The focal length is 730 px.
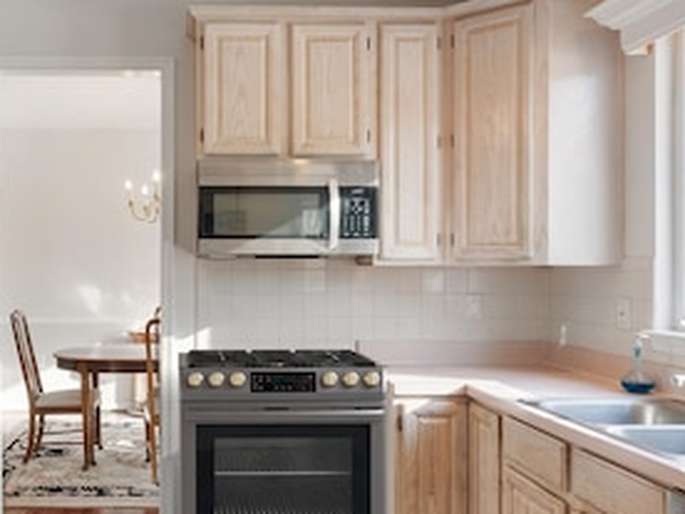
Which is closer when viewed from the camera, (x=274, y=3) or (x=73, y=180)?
(x=274, y=3)

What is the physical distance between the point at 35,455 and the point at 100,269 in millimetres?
2311

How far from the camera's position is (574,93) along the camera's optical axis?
309 cm

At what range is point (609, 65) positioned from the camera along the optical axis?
3133 mm

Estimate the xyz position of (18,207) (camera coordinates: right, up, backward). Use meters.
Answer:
(-3.07, 0.47, -6.47)

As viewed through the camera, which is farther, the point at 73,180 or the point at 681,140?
the point at 73,180

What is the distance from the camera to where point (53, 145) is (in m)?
6.57

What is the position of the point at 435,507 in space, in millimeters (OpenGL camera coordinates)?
(331, -973, -2951)

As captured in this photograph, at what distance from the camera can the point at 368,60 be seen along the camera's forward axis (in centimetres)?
321

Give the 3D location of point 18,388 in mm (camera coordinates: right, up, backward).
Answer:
(-2927, -1190, -6141)

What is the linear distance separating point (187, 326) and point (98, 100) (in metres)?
3.11

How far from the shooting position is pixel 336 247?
124 inches

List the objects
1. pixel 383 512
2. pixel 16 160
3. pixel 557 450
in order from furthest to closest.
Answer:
pixel 16 160 → pixel 383 512 → pixel 557 450

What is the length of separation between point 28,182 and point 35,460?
2.98m

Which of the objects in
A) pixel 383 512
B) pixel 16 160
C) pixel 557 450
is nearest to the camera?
pixel 557 450

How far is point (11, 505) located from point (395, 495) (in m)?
2.20

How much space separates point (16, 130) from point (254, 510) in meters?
5.05

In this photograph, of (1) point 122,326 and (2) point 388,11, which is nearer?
(2) point 388,11

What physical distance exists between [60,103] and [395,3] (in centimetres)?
331

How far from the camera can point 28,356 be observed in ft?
15.2

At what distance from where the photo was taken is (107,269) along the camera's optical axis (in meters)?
6.61

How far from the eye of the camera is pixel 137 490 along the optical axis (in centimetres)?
410

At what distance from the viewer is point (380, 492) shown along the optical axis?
115 inches
